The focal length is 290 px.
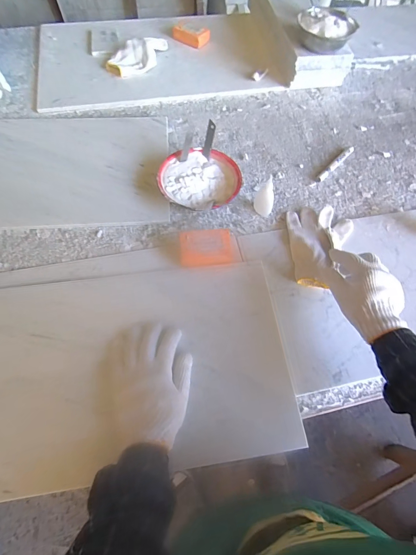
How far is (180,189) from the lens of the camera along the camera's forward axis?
22.91 inches

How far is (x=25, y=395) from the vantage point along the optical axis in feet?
1.431

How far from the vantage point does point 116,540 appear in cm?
26.3

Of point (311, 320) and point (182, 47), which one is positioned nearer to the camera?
point (311, 320)

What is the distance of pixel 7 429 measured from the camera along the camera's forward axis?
417 millimetres

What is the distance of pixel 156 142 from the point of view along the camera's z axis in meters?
0.665

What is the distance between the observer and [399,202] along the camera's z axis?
0.649 metres

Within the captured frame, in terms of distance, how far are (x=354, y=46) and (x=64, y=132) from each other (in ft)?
2.869

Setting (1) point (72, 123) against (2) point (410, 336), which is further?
(1) point (72, 123)

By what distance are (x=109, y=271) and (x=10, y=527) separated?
3.471 ft

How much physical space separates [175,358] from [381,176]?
617 millimetres

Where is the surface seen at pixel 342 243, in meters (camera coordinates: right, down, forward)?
(0.261, -0.067, 0.572)

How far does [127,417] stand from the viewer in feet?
1.296

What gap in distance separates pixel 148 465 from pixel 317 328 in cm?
33.2

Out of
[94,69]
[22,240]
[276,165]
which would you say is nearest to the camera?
[22,240]

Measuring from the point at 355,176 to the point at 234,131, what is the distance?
0.306m

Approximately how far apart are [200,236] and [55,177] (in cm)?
34.1

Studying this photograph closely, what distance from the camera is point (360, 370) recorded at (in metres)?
0.482

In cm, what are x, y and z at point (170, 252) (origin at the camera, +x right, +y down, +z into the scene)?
(-7.1, -4.6, 55.2)

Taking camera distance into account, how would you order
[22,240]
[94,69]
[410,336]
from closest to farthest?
[410,336], [22,240], [94,69]

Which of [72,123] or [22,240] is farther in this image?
[72,123]

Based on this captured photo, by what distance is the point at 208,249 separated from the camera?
20.95 inches

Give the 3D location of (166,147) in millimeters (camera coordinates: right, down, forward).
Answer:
(-94, -295, 670)
